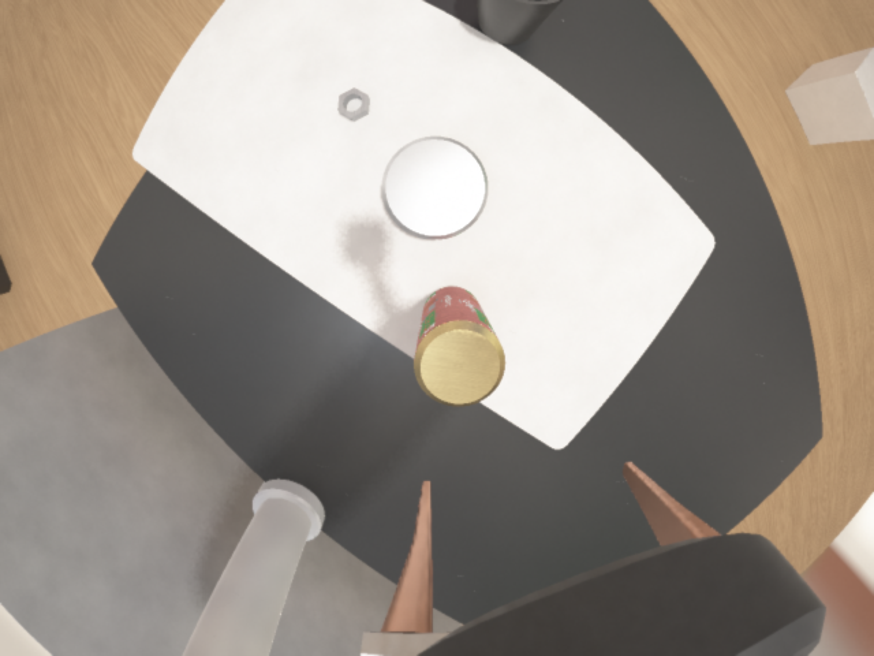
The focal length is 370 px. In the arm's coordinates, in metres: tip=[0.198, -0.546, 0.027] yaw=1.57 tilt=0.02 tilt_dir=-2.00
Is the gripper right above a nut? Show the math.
Nut: at (347, 99)
Going straight down, the gripper lands at: (493, 369)
Offset right in the image ≈ -0.107 m
Offset up in the image ≈ 0.201 m
Image right, in the arm's axes = (cos(yaw), sin(yaw)) = (cos(1.57), sin(1.57)) = (0.001, 1.000)
Image up, in the arm's axes = (-sin(yaw), cos(yaw)) = (-1.000, 0.001)
Move = offset right · image right + offset up · image up = -0.107 · (0.001, 1.000) + 0.201 · (-1.000, 0.001) = (-0.201, -0.107) m
Goal = tip + move = (0.198, -0.546) + (-0.201, -0.107) = (-0.003, -0.653) m
Length of the move = √((-0.201)² + (-0.107)²) = 0.228 m
Lined up (within 0.02 m)? 0.228 ≥ 0.02, so no
